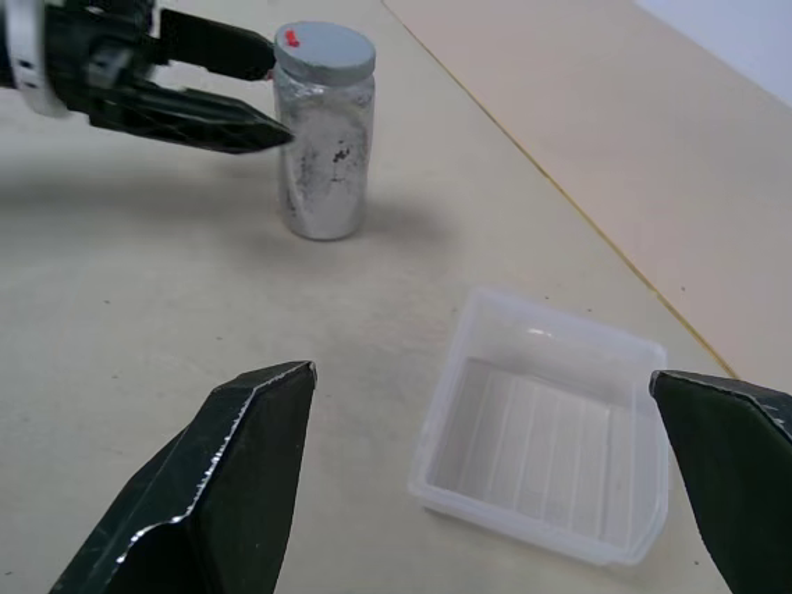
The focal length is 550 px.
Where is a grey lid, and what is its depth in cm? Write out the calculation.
Position in the image: (329, 54)
Opposite edges: (274, 54), (375, 54)
Size in the image = 375 - 274 = 101 px
Real size ≈ 4.9 cm
Distance from the camera = focal length × real size / size in the image = 550 × 4.9 / 101 = 26.7 cm
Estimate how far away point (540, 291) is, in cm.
33.5
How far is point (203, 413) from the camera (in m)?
0.07
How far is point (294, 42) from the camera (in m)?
0.27
